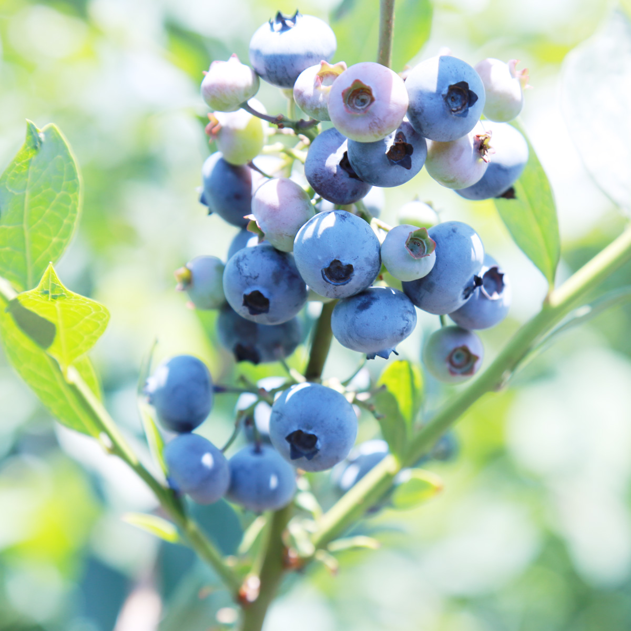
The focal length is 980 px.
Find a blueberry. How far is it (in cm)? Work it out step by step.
Position in the image: (312, 426)
Opposite edges: (280, 395), (345, 457)
Span in the image = √((345 - 280)² + (457 - 395)²) = 90 px
True span ≈ 1.6 cm
Depth = focal length · true span / span in the image = 980 · 1.6 / 90 = 17.4 cm
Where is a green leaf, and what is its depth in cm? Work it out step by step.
Position in the image: (532, 215)
Opposite edges: (516, 121), (550, 284)
Span in the image = √((550 - 516)² + (284 - 121)²) = 167 px
True span ≈ 3.7 cm
Depth = focal length · true span / span in the image = 980 · 3.7 / 167 = 21.7 cm
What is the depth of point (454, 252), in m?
0.171
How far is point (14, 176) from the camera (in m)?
0.186
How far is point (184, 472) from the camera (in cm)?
19.5
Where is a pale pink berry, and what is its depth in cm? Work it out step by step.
Position in the image: (367, 102)
Opposite edges: (339, 132), (395, 72)
Span in the image = √((395 - 339)² + (132 - 72)²) = 82 px
True span ≈ 1.3 cm
Depth = focal length · true span / span in the image = 980 · 1.3 / 82 = 15.5 cm
